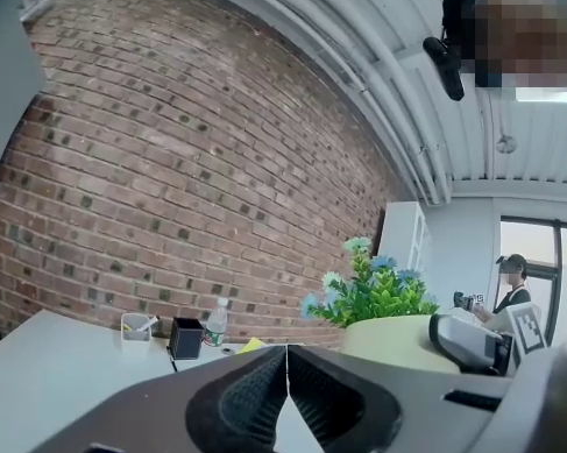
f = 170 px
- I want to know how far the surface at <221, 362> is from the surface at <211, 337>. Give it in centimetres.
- About 72.0 cm, straight-line.
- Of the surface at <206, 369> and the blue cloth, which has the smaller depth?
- This photo doesn't show any blue cloth.
